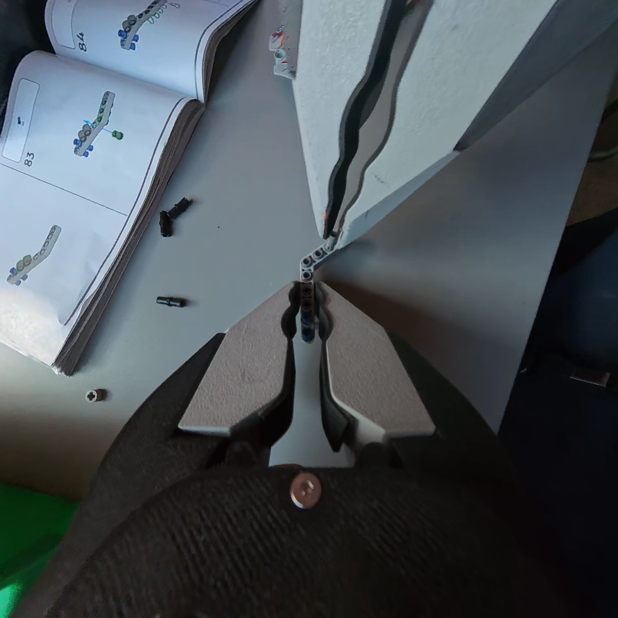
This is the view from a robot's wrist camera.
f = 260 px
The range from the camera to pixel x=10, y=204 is 17.8 cm.
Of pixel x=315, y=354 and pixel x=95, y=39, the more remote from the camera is pixel x=95, y=39.
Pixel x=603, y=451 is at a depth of 12.8 cm.
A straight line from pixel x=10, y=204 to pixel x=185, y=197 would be 12.6 cm long.
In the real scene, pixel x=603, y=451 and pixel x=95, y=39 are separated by 39.1 cm, point to point.
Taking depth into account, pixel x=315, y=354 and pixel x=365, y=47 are 12.7 cm apart.
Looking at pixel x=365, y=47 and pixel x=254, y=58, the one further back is pixel x=254, y=58.
